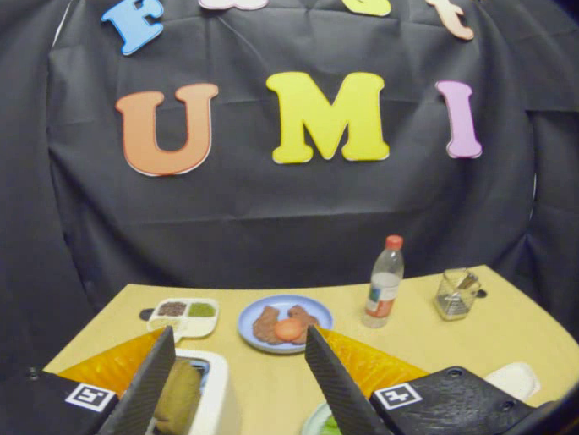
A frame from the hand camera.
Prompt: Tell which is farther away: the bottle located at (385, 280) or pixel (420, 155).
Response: pixel (420, 155)

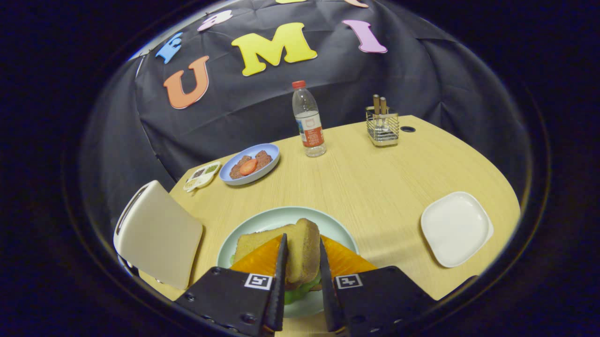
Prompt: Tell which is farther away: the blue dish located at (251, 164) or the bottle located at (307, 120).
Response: blue dish

